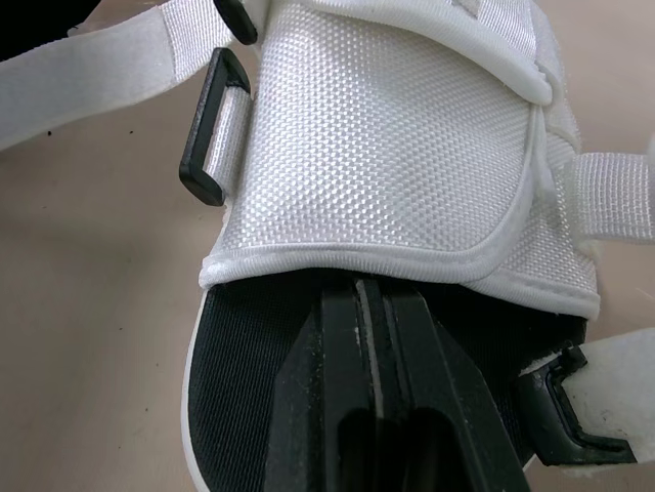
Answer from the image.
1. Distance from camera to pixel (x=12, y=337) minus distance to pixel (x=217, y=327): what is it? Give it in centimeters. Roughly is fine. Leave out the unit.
2
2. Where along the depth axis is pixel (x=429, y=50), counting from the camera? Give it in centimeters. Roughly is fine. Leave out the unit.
10
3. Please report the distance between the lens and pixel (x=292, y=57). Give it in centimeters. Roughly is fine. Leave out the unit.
10
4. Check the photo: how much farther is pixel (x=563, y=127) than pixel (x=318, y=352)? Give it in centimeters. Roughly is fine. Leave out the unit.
5
